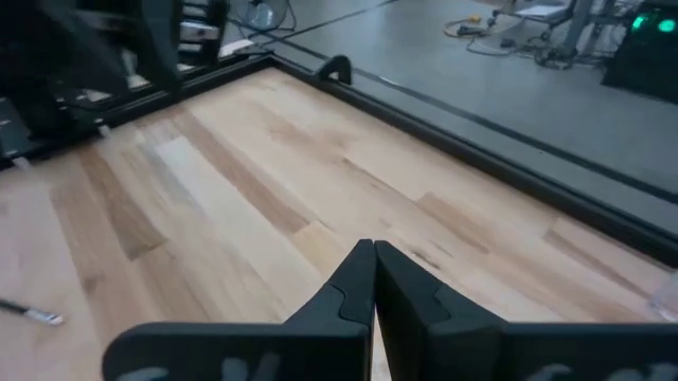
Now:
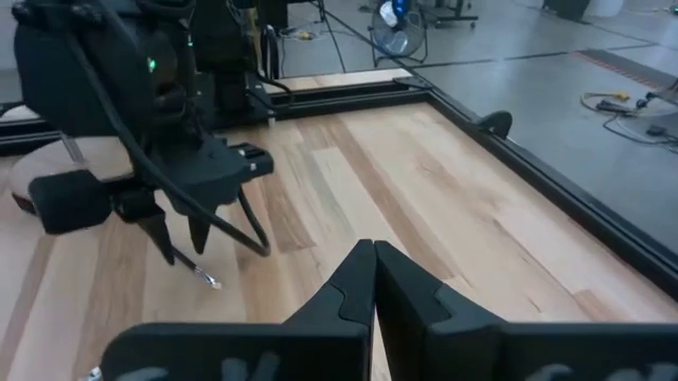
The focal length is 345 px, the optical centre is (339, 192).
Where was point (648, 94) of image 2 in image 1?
[494, 12]
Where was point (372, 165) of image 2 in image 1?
[221, 144]
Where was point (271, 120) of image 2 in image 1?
[103, 128]
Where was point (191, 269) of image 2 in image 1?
[20, 314]
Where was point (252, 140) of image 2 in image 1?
[85, 156]
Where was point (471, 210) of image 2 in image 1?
[323, 157]
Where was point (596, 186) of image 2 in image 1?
[473, 104]
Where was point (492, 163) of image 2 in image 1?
[339, 108]
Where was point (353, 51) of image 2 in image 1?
hidden
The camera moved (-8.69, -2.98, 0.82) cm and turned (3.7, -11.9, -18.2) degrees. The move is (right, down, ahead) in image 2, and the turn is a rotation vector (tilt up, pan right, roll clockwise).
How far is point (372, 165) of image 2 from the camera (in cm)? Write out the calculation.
Same point in image 1: (221, 144)
Lens distortion: small
Corrected for the turn = (221, 144) rotated by (-3.7, 11.9, 18.2) degrees = (312, 146)
Disparity in x = 312 - 372 = -60 px
Pixels from centre = 312 - 339 = -27 px
Depth = (focal length * move right - pixels from centre * move ahead) / disparity = (345 * (-8.69) - (-27) * 0.82) / (-60) = (-2998.05 - (-22.14)) / (-60) = -2975.91 / (-60) = 49.6 cm
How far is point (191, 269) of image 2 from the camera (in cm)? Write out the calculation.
Same point in image 1: (20, 314)
Lens distortion: small
Corrected for the turn = (20, 314) rotated by (-3.7, 11.9, 18.2) degrees = (108, 237)
Disparity in x = 108 - 191 = -83 px
Pixels from centre = 108 - 339 = -231 px
Depth = (focal length * move right - pixels from centre * move ahead) / disparity = (345 * (-8.69) - (-231) * 0.82) / (-83) = (-2998.05 - (-189.42)) / (-83) = -2808.63 / (-83) = 33.8 cm
